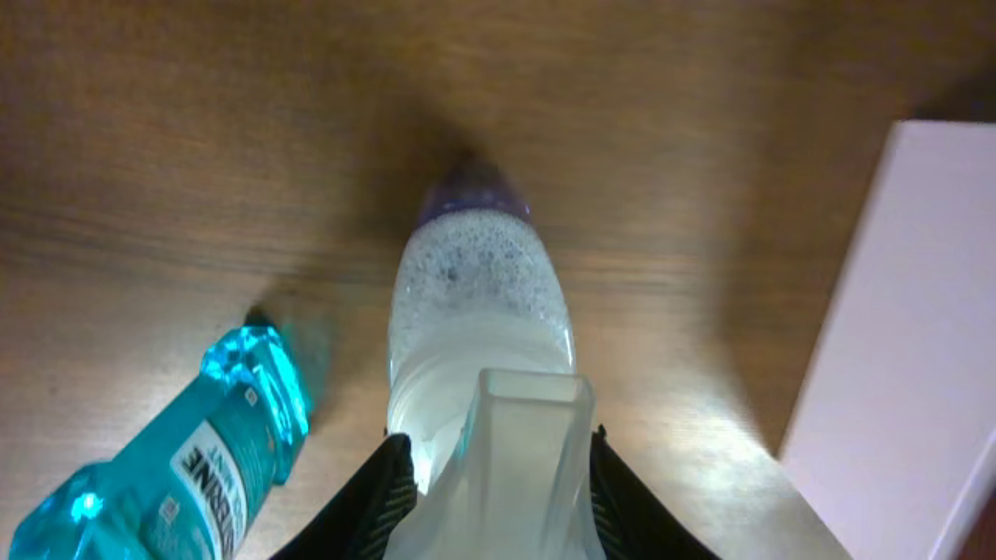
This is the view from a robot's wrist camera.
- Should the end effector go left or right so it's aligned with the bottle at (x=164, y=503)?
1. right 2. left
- 2
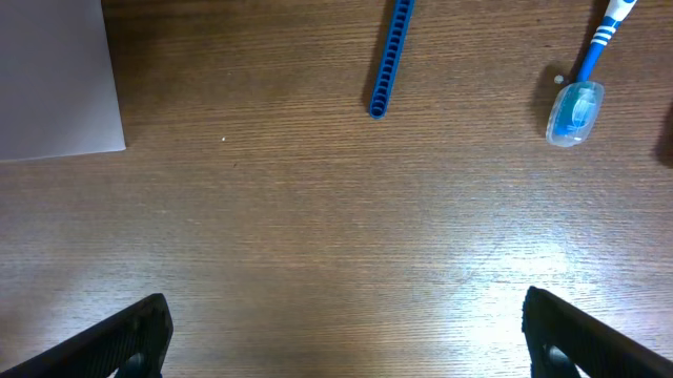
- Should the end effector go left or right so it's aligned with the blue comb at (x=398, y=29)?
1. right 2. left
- 1
